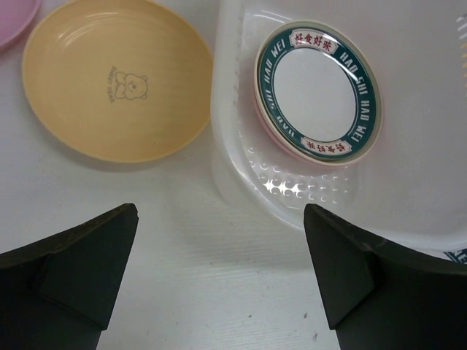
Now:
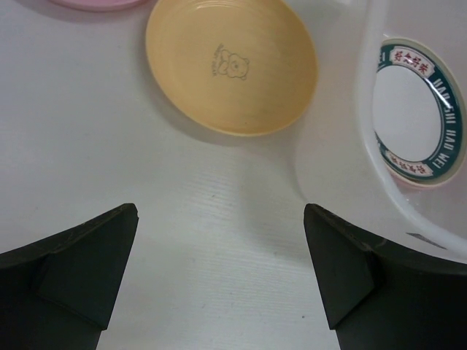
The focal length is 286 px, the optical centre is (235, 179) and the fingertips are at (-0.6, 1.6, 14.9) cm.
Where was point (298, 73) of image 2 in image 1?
[199, 79]
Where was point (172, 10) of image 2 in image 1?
[49, 44]
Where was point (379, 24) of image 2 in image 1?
[233, 24]
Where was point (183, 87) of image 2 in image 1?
[80, 122]
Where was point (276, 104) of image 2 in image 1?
[183, 116]
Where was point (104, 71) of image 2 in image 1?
out of view
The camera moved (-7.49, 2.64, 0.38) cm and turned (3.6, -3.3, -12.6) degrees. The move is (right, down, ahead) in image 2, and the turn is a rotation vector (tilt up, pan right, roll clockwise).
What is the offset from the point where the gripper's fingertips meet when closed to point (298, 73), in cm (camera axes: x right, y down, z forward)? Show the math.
In image 1: (199, 79)
Lens distortion: small
Corrected for the turn = (199, 79) rotated by (-3.6, 3.3, 12.6) degrees = (236, 95)
Parallax in x = 236 - 298 = -62 px
Pixels from centre = 236 - 235 = 1 px
Depth = (focal length * move right - pixels from centre * move ahead) / parallax = (286 * (-7.49) - 1 * 0.38) / (-62) = (-2142.14 - 0.38) / (-62) = -2142.52 / (-62) = 34.6 cm
Right of the camera = (x - centre x) * depth / focal length = (298 - 235) * 34.6 / 286 = 7.6 cm
Down from the camera = (y - centre y) * depth / focal length = (73 - 179) * 34.6 / 286 = -12.8 cm
From the fingertips = (right, down, depth) - fingertips = (7.6, -12.8, 34.6) - (-0.6, 1.6, 14.9) = (8.2, -14.4, 19.7) cm
Would closing now pinch that exact spot? no
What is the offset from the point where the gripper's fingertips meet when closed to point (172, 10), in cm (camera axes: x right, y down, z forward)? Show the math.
In image 1: (49, 44)
Lens distortion: small
Corrected for the turn = (49, 44) rotated by (-3.6, 3.3, 12.6) degrees = (106, 36)
Parallax in x = 106 - 172 = -66 px
Pixels from centre = 106 - 235 = -129 px
Depth = (focal length * move right - pixels from centre * move ahead) / parallax = (286 * (-7.49) - (-129) * 0.38) / (-66) = (-2142.14 - (-49.02)) / (-66) = -2093.12 / (-66) = 31.7 cm
Right of the camera: about -7.0 cm
Down from the camera: about -18.9 cm
From the fingertips = (right, down, depth) - fingertips = (-7.0, -18.9, 31.7) - (-0.6, 1.6, 14.9) = (-6.4, -20.5, 16.8) cm
Would closing now pinch that exact spot? no
